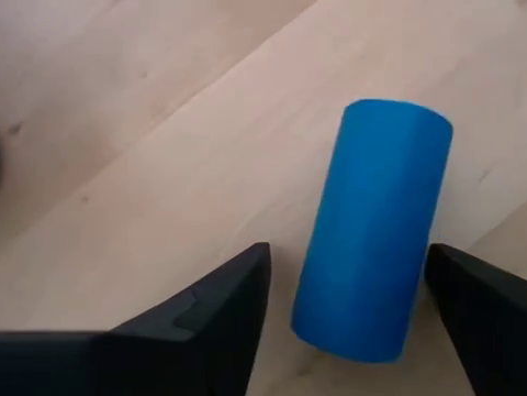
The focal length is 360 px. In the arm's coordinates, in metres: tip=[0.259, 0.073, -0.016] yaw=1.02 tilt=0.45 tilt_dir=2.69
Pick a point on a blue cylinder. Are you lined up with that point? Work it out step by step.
Blue cylinder: at (372, 226)
Where the gripper would land: (349, 264)
Error right in the picture ≈ 0.004 m
Error up in the picture ≈ 0.011 m
Picture right, in the arm's axes = (cos(yaw), sin(yaw)) = (cos(1.02), sin(1.02)) = (0.523, 0.852)
Picture up, in the arm's axes = (-sin(yaw), cos(yaw)) = (-0.852, 0.523)
Move = error right · picture right + error up · picture up = 0.004 · (0.523, 0.852) + 0.011 · (-0.852, 0.523) = (-0.007, 0.009) m
New position = tip + move = (0.259, 0.073) + (-0.007, 0.009) = (0.252, 0.082) m
Length of the move = √((-0.007)² + 0.009²) = 0.011 m
Lined up (within 0.02 m)? 0.011 < 0.02, so yes
